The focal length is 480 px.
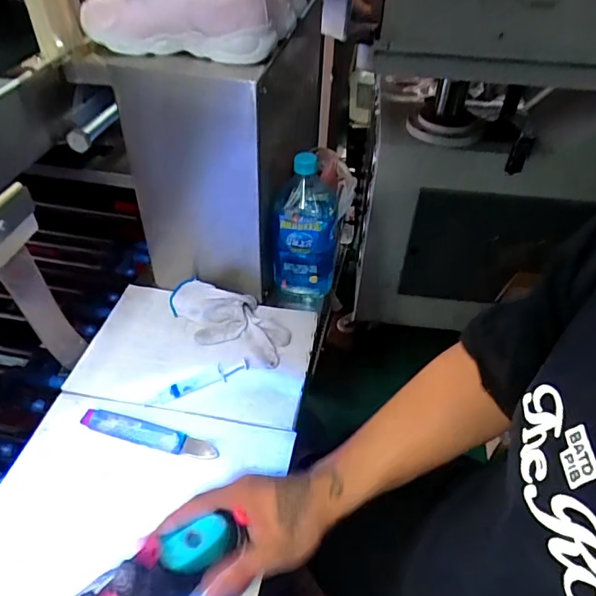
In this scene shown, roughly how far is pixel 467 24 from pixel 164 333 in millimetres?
661

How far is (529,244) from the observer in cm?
126.6

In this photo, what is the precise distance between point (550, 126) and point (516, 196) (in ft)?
0.552

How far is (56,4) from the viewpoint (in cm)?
50.4

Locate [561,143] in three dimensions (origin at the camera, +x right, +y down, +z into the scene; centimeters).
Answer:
(58.1, -34.0, 106.2)

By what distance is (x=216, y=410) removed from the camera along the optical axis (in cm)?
58.8

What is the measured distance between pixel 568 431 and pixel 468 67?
741 millimetres

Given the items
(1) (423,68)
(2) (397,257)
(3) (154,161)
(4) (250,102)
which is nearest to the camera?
(4) (250,102)

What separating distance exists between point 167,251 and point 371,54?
0.518m

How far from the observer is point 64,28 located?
0.519 m

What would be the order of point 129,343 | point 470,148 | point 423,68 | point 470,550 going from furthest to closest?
point 470,148
point 423,68
point 129,343
point 470,550

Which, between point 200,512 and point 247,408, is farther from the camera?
point 247,408

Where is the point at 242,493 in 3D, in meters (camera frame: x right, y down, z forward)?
(-0.051, 0.178, 0.437)

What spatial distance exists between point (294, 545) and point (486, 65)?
813mm

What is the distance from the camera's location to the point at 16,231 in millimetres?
499

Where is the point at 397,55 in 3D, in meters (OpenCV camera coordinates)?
(0.166, -0.406, 0.803)

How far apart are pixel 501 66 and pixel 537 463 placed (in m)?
0.791

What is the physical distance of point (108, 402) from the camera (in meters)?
0.594

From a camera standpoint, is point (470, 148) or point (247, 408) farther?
point (470, 148)

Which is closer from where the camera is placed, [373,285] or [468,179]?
[468,179]

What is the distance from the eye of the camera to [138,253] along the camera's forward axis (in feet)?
2.704

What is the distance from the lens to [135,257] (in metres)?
0.825

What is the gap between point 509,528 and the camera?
29.5 centimetres
